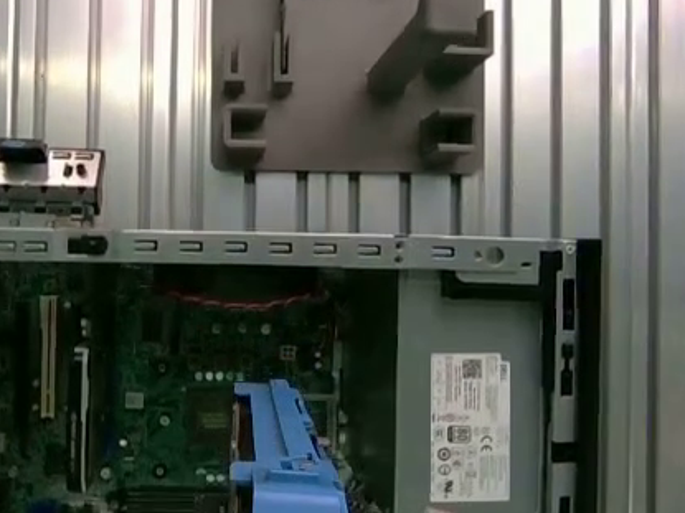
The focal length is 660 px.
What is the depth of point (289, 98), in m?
0.49
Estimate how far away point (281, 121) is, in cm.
48.7
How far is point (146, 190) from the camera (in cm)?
48.9
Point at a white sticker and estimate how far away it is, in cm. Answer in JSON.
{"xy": [467, 383], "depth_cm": 34.1}
